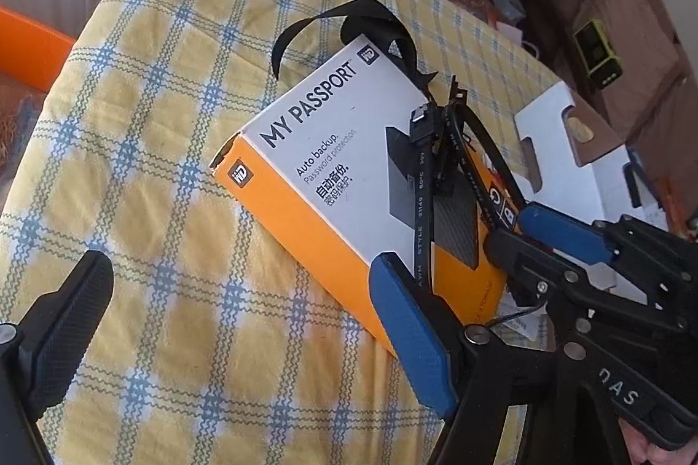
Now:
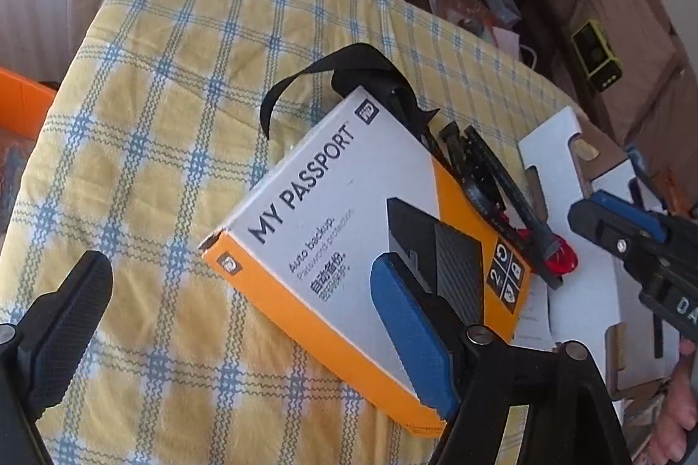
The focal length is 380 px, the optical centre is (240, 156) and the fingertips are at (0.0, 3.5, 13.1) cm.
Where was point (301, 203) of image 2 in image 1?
[308, 119]
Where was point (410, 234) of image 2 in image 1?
[407, 162]
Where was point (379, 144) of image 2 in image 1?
[379, 81]
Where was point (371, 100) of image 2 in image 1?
[372, 46]
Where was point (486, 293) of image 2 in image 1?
[481, 230]
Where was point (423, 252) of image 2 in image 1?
[418, 177]
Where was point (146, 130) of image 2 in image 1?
[165, 64]
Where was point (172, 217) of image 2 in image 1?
[186, 139]
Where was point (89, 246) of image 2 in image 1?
[106, 161]
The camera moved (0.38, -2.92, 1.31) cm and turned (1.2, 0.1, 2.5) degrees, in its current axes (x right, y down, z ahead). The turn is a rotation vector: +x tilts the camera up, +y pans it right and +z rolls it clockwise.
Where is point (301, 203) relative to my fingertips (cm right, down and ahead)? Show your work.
In image 1: (308, 119)
Lens distortion: small
Without the rotation = (308, 119) rotated by (-1.2, -0.1, -2.5) degrees = (306, 124)
Parallax in y = 124 - 203 = -79 px
Pixels from centre = 124 - 156 = -32 px
Depth = (focal length * move down - pixels from centre * move ahead) / parallax = (380 * (-2.92) - (-32) * 1.31) / (-79) = (-1109.6 - (-41.92)) / (-79) = -1067.68 / (-79) = 13.5 cm
Right of the camera = (x - centre x) * depth / focal length = (301 - 240) * 13.5 / 380 = 2.2 cm
Down from the camera = (y - centre y) * depth / focal length = (203 - 156) * 13.5 / 380 = 1.7 cm
From the fingertips = (right, down, depth) - fingertips = (2.2, 1.7, 13.5) - (0.0, 3.5, 13.1) = (2.2, -1.8, 0.4) cm
Would the fingertips close on that exact spot? maybe
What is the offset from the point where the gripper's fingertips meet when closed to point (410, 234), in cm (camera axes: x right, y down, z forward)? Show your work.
In image 1: (407, 162)
Lens distortion: too large to triangulate
Estimated depth: about 13.9 cm
Right of the camera: about 6.8 cm
Down from the camera: about 3.1 cm
From the fingertips = (right, down, depth) - fingertips = (6.8, 3.1, 13.9) - (0.0, 3.5, 13.1) = (6.8, -0.4, 0.8) cm
Would the fingertips close on that exact spot? no
